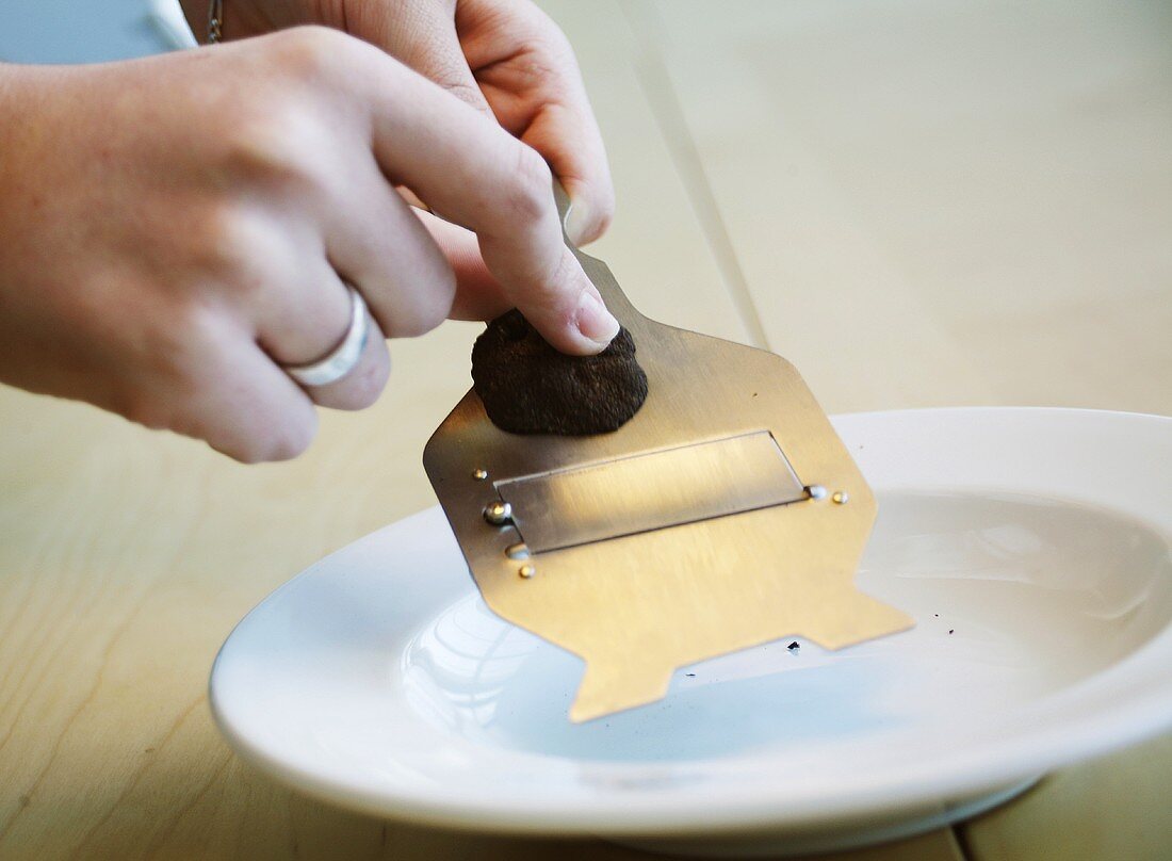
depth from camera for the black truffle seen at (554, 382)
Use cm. About 34.8 centimetres.
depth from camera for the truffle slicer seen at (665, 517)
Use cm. About 33.2 centimetres.
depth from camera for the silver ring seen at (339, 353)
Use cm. About 32.0 centimetres.
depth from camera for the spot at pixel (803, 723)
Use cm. About 31.5 centimetres.
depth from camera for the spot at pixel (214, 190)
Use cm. About 29.1 centimetres.
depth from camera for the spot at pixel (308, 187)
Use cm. About 29.3 centimetres.
